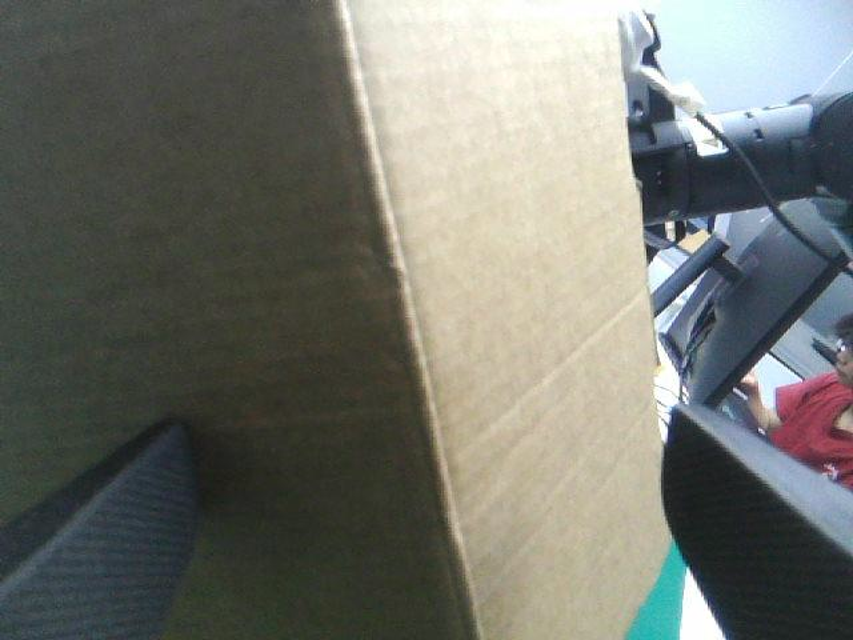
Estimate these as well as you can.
[request] Which side would I find the brown box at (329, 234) on relative to my fingers, left or right?
[reply] Left.
[request] how far away is the brown box from the camera in this shot
[reply] 100 mm.
